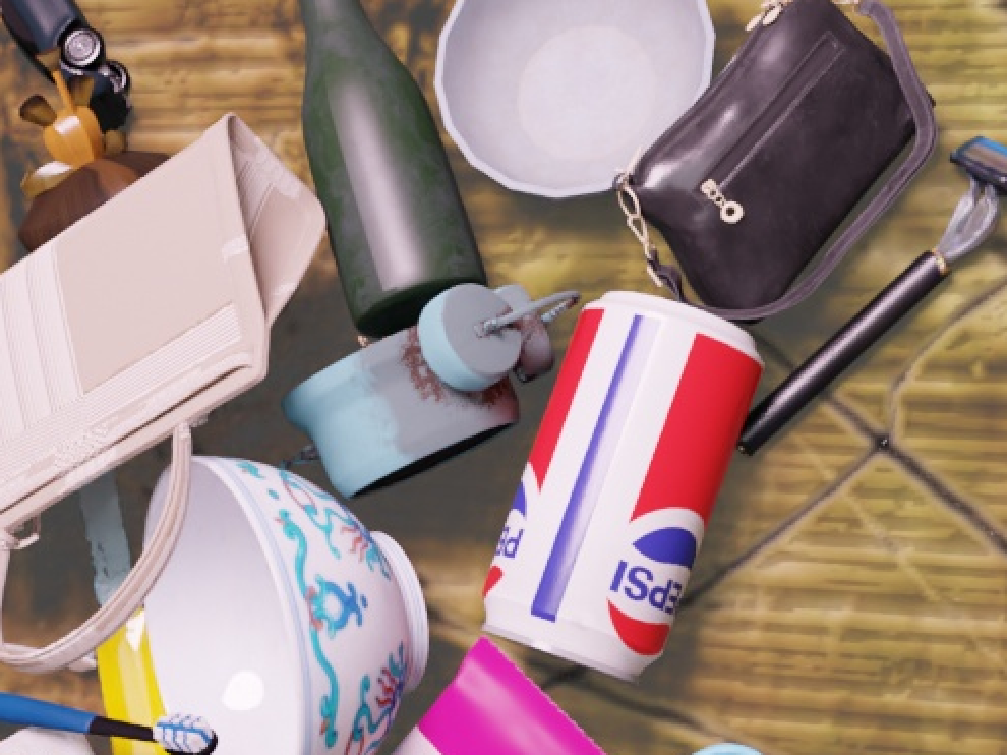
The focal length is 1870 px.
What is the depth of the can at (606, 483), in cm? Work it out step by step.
Opposite edges: (684, 305), (559, 658)
True span ≈ 13.9 cm
Span in the image = √((684 - 559)² + (658 - 305)²) = 374 px
Depth = focal length · true span / span in the image = 1870 · 13.9 / 374 = 69.5 cm
